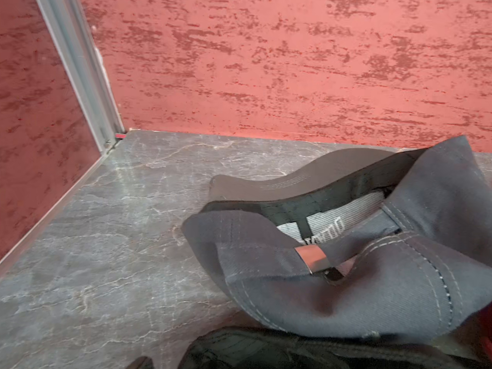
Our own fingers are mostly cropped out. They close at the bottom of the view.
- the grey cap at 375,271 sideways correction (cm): right: 4.2
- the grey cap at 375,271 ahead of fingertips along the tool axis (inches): 1.3
